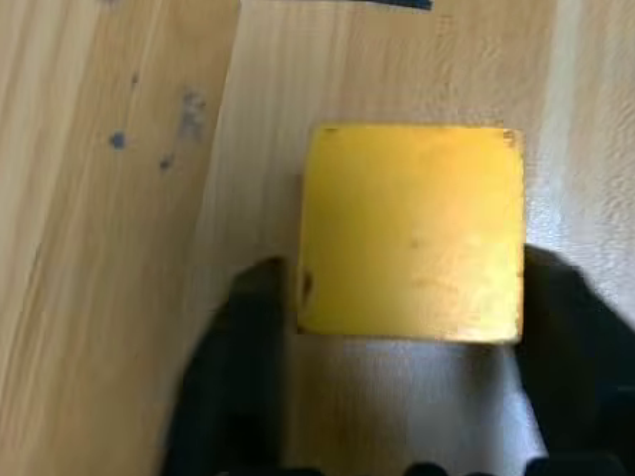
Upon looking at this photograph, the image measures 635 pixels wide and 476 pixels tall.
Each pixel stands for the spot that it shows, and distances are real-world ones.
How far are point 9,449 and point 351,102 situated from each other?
0.416 ft

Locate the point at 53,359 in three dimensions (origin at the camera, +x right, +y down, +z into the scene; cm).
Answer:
(-6.9, 3.2, 14.7)

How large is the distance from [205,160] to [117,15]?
0.162 feet

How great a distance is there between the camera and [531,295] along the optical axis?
0.341 feet

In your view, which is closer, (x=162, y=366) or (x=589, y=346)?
(x=589, y=346)

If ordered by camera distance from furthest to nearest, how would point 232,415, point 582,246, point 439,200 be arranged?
point 582,246
point 439,200
point 232,415

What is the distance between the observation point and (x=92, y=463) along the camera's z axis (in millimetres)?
142

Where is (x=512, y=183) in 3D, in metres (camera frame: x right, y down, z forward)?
(0.036, -0.010, 0.104)

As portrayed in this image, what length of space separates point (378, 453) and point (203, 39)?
0.119 meters

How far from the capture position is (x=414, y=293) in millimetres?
103

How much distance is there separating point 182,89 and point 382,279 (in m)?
0.085

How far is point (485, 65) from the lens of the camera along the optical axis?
0.495ft

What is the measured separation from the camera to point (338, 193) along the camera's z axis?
0.360ft

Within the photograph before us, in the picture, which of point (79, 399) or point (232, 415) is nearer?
point (232, 415)

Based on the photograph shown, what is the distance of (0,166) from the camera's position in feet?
0.506

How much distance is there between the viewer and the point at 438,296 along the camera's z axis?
4.02 inches

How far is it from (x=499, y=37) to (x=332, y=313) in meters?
0.094

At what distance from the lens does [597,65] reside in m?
0.149

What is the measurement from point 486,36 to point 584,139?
0.038 m

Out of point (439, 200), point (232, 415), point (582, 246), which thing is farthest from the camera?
point (582, 246)

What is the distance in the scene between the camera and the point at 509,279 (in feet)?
0.333

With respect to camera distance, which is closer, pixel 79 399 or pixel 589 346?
pixel 589 346

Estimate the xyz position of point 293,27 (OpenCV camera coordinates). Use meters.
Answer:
(-0.006, -0.058, 0.155)
